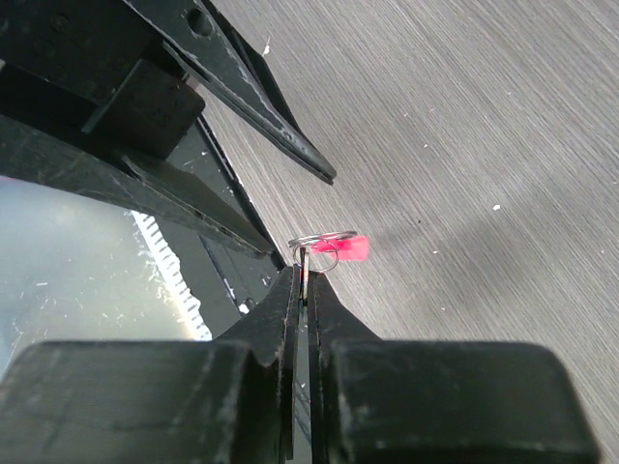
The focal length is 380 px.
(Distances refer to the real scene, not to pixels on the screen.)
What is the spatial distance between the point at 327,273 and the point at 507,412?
1.096ft

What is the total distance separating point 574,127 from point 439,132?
102 mm

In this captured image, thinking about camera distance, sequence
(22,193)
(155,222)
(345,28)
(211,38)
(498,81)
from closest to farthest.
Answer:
(211,38) → (498,81) → (345,28) → (155,222) → (22,193)

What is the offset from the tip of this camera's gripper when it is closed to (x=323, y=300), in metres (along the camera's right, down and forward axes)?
(0.006, 0.001, -0.045)

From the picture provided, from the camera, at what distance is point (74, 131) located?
140 mm

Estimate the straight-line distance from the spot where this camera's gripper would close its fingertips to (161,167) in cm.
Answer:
8.5

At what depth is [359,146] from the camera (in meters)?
0.357

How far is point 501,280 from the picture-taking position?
0.310m

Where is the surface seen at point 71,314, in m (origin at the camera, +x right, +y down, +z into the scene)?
(-0.309, 0.107, 0.482)

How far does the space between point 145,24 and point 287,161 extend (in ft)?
0.800

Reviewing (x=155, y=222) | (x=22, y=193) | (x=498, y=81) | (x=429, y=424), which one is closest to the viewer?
(x=429, y=424)

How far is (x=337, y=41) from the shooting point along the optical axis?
0.368m

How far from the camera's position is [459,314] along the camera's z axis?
32.1cm

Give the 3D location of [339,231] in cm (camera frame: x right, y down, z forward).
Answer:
(2.8, 0.0, 36.1)

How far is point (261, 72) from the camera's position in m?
0.187

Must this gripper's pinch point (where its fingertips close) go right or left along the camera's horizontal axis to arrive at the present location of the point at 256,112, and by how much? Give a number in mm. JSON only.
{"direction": "left", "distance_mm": 19}

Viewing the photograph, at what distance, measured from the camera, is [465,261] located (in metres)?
0.320

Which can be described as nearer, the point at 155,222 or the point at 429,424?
the point at 429,424

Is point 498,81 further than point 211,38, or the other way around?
point 498,81

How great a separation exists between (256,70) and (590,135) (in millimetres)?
265

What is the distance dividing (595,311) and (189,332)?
378 millimetres

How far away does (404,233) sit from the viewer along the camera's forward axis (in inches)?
13.37

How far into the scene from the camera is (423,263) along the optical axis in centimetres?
33.3

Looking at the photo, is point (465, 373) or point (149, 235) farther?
point (149, 235)

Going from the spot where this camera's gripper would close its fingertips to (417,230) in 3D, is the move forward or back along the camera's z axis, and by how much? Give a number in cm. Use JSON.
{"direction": "forward", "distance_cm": 18.6}

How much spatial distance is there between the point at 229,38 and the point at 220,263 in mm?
275

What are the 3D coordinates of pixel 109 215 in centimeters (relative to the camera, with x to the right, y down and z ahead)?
(-24.8, -2.0, 46.4)
